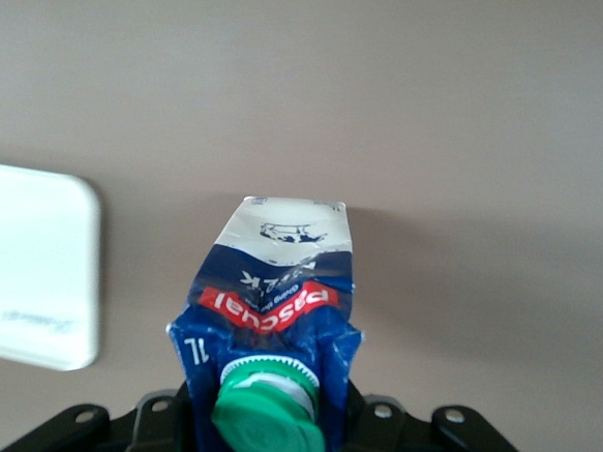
Find the distance between the carton seen at [273, 310] and the camera. Measure in m. Round it.
=> ~0.15m
At what distance from the camera does the surface at [11, 408] appear, in m? Round it.
=> ~0.47m
Estimate the distance from the camera to the surface at [152, 237]. Measure in m. Round it.
=> ~0.40m
depth from camera for the surface at [385, 139]
Measure in m. Round it.
=> ~0.35m
The surface at [124, 65] is how far from the camera, in m? Round it.
=> ~0.37m
Can you measure the surface at [462, 267] to the surface at [11, 408], in m? Round it.
=> ~0.54m
How far is the surface at [446, 56] from where the picture was taken, in m? Round it.
=> ~0.33m
Taking depth into account, what's the distance between the surface at [124, 65] and the carton seen at [273, 310], in m? Round it.
=> ~0.32m
